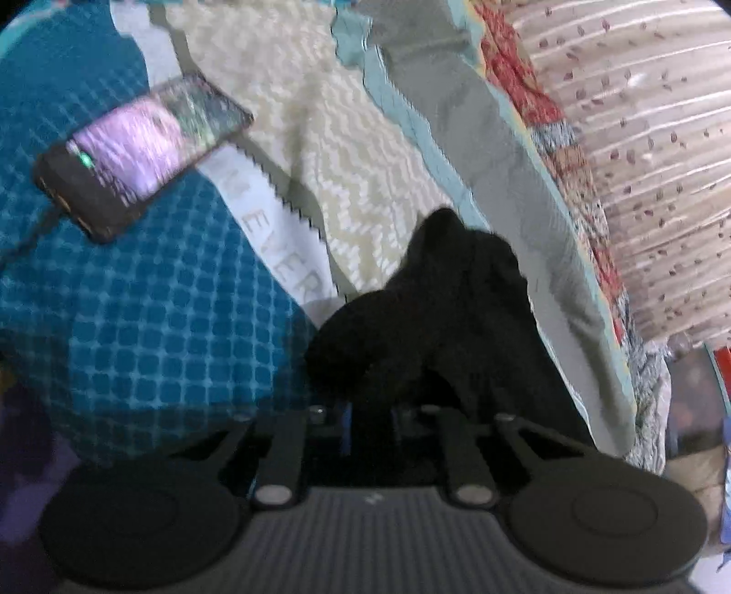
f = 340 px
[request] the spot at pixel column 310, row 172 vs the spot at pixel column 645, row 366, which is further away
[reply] the spot at pixel column 645, row 366
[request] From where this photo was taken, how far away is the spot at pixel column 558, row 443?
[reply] 7.7 cm
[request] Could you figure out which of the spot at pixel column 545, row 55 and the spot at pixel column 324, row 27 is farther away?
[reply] the spot at pixel column 545, row 55
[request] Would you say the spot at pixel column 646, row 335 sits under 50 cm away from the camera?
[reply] no
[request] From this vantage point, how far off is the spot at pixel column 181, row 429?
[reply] 12.4 cm
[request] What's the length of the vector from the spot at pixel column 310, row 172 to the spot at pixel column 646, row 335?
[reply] 153.9 cm
